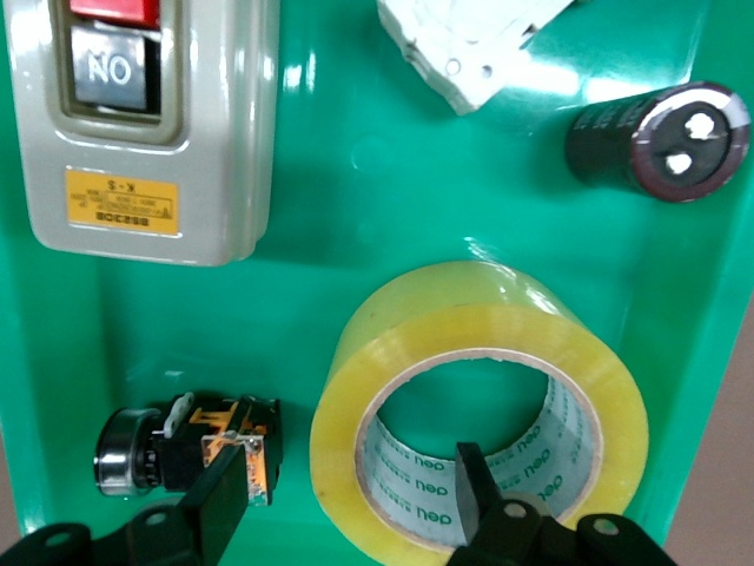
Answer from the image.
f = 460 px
Q: If the gripper's shell got scuffed by the tape at pixel (477, 407), which side, right or left in the camera's view, would the scuff most likely be on?
A: right
Q: Sideways bump of the tape at pixel (477, 407) with the gripper: trailing edge is right or left, camera view?
A: left
